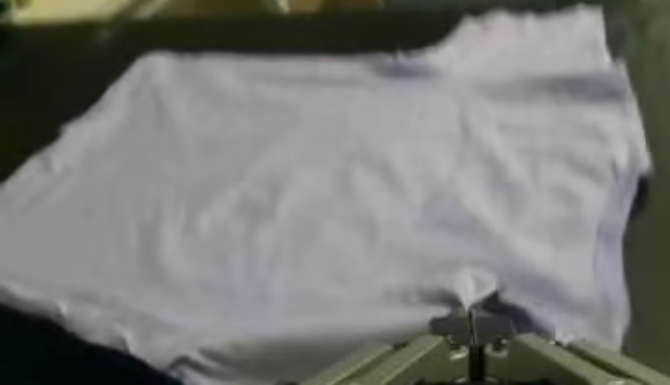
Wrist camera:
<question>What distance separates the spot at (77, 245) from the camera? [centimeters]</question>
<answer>approximately 51.9 cm</answer>
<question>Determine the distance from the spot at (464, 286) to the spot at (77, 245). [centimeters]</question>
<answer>approximately 31.7 cm</answer>
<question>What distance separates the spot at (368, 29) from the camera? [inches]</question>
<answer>approximately 27.5 in</answer>
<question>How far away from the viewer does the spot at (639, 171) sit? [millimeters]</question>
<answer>approximately 399 mm</answer>
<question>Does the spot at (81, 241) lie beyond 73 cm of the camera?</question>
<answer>nope</answer>
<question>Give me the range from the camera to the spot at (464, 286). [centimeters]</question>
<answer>approximately 35.9 cm</answer>
